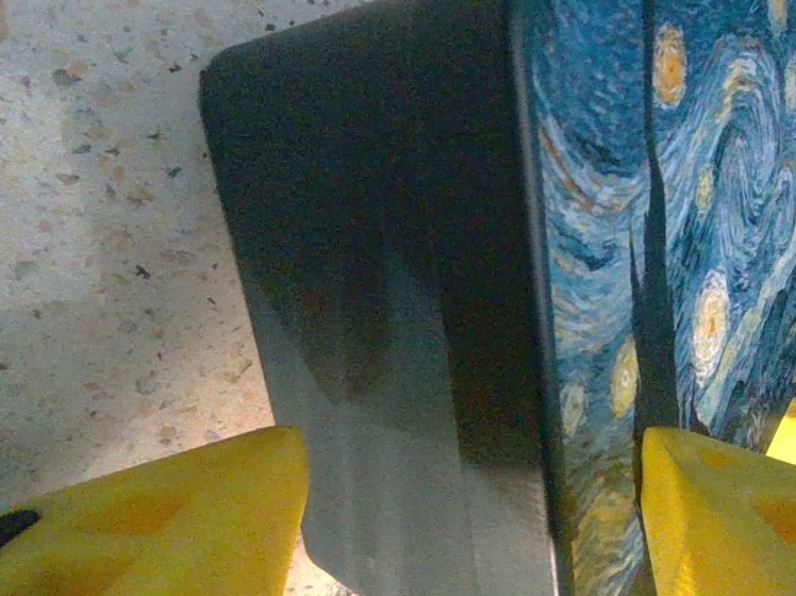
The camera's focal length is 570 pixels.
Give a pixel on the starry-night box, and its distance along the optical axis in centimeters. -> (679, 193), 9.3 cm
